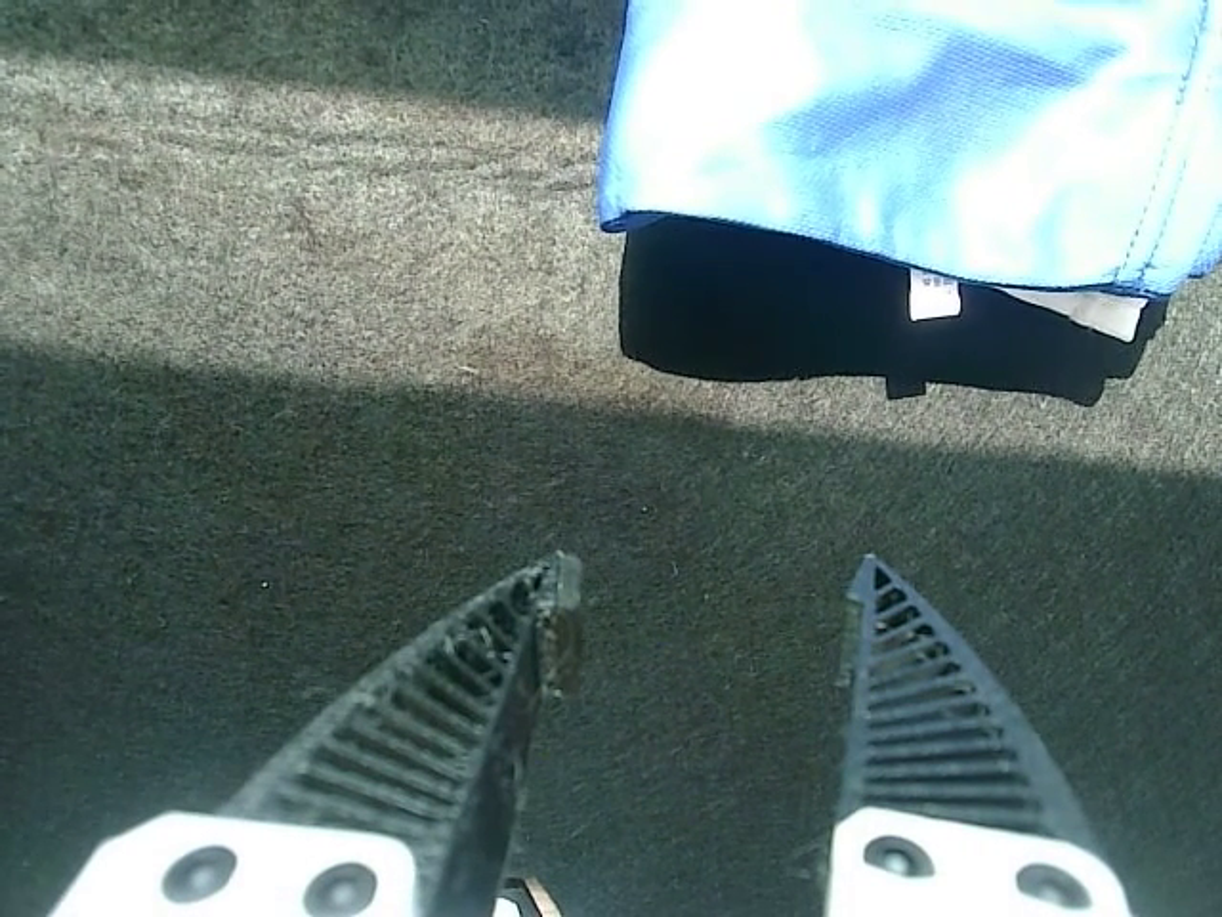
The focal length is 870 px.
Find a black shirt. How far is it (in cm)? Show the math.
Position in the image: (762, 316)
Opposite edges: (618, 286), (1133, 372)
Apparent span = sqrt((1133 - 618)^2 + (372 - 286)^2) = 522 px
True span ≈ 17.2 cm
Depth = focal length * true span / apparent span = 870 * 17.2 / 522 = 28.7 cm
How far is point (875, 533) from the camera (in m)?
0.27
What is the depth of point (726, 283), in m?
0.27
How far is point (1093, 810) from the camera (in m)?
0.28
